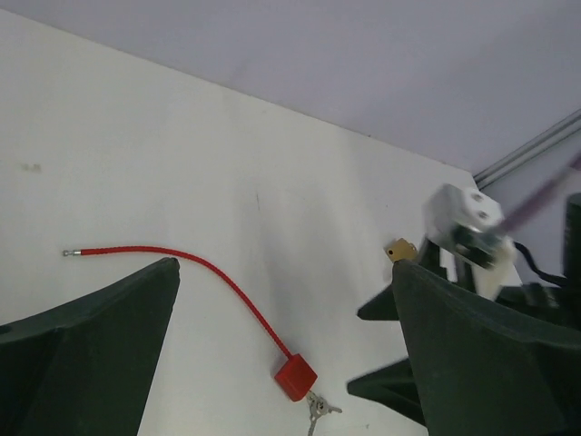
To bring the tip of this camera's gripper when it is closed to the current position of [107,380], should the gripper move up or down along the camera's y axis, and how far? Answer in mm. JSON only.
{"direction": "down", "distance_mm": 24}

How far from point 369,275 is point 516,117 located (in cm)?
47.3

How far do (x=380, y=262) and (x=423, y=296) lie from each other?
40.7 centimetres

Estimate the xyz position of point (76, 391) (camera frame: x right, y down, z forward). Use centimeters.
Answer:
(-5.0, 3.9, 8.0)

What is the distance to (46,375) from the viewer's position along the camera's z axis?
0.070 m

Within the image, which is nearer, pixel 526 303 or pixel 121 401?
pixel 121 401

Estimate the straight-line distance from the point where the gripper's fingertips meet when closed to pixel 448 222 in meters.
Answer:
0.113

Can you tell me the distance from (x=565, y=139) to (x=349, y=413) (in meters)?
0.720

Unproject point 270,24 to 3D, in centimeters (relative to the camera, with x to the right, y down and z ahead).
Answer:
(-2.7, -25.3, 44.7)

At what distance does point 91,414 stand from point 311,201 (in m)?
0.428

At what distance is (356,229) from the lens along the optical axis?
1.711 ft

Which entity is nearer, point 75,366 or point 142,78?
point 75,366

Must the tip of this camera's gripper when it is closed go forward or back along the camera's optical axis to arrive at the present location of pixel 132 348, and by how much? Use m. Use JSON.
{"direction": "back", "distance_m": 0.041}

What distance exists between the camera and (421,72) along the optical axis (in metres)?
0.549

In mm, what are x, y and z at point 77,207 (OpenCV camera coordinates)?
(-201, -14, 327)

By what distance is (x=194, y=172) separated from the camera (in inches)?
16.45

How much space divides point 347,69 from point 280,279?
1.087 feet

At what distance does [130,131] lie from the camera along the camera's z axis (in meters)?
0.397

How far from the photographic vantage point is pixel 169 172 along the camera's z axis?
39.8 centimetres

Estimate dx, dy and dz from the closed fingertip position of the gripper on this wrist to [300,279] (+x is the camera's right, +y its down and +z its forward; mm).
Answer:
(13, 49, 274)

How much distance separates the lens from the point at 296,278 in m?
0.420

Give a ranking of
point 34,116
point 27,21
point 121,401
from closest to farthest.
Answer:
point 121,401
point 34,116
point 27,21

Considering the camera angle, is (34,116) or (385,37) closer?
(34,116)

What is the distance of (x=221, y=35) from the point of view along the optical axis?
45.2 centimetres

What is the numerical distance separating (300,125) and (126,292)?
0.505m

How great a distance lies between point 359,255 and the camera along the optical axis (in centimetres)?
49.6

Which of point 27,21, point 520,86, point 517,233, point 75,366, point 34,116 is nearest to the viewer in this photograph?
point 75,366
